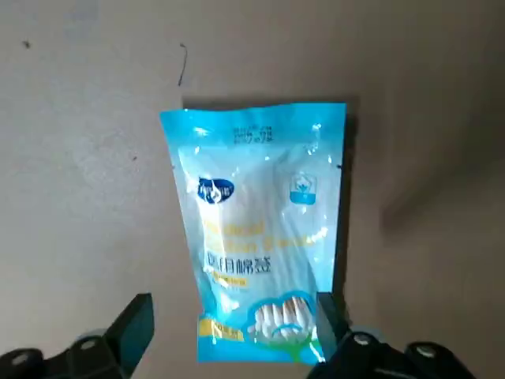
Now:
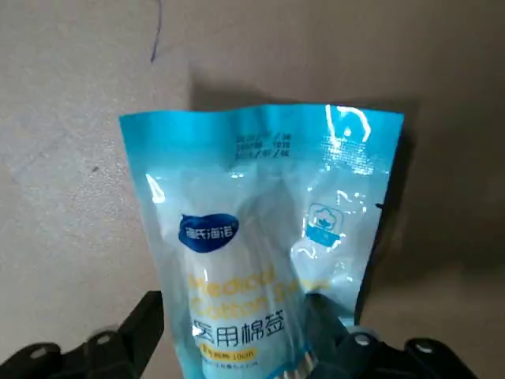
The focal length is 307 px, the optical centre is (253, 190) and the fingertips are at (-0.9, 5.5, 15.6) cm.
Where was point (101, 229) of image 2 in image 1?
[138, 202]
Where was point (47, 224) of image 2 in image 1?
[98, 198]
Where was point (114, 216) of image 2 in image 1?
[147, 192]
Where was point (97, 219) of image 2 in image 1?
[135, 194]
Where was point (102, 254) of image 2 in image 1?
[139, 221]
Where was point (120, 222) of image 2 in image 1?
[152, 196]
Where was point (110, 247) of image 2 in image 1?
[144, 216]
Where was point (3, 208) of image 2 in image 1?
[66, 188]
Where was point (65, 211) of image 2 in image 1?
[112, 188]
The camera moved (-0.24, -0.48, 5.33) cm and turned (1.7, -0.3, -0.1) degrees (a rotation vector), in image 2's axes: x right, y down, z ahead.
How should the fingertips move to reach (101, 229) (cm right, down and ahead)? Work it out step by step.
Same point in image 1: (138, 202)
Lens distortion: small
Corrected for the turn = (138, 202) rotated by (-1.7, 0.3, 0.1) degrees = (140, 211)
Parallax in x = 140 − 101 = 39 px
Pixels from centre = 140 − 253 = -113 px
Depth = (focal length × move right − pixels from centre × move ahead) / parallax = (307 × (-0.24) − (-113) × 5.33) / 39 = (-73.68 − (-602.29)) / 39 = 528.61 / 39 = 13.6 cm
Right of the camera = (x − centre x) × depth / focal length = (101 − 253) × 13.6 / 307 = -6.7 cm
Down from the camera = (y − centre y) × depth / focal length = (229 − 190) × 13.6 / 307 = 1.7 cm
From the fingertips = (right, down, depth) − fingertips = (-6.7, 1.7, 13.6) − (-0.9, 5.5, 15.6) = (-5.8, -3.8, -2.0) cm
Is that point where the fingertips would close? no
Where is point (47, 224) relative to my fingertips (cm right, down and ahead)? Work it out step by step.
Same point in image 1: (98, 198)
Lens distortion: small
Corrected for the turn = (98, 198) rotated by (-1.7, 0.3, 0.1) degrees = (100, 207)
Parallax in x = 100 − 47 = 53 px
Pixels from centre = 100 − 253 = -153 px
Depth = (focal length × move right − pixels from centre × move ahead) / parallax = (307 × (-0.24) − (-153) × 5.33) / 53 = (-73.68 − (-815.49)) / 53 = 741.81 / 53 = 14.0 cm
Right of the camera = (x − centre x) × depth / focal length = (47 − 253) × 14.0 / 307 = -9.4 cm
Down from the camera = (y − centre y) × depth / focal length = (224 − 190) × 14.0 / 307 = 1.6 cm
From the fingertips = (right, down, depth) − fingertips = (-9.4, 1.6, 14.0) − (-0.9, 5.5, 15.6) = (-8.5, -3.9, -1.6) cm
Is that point where the fingertips would close? no
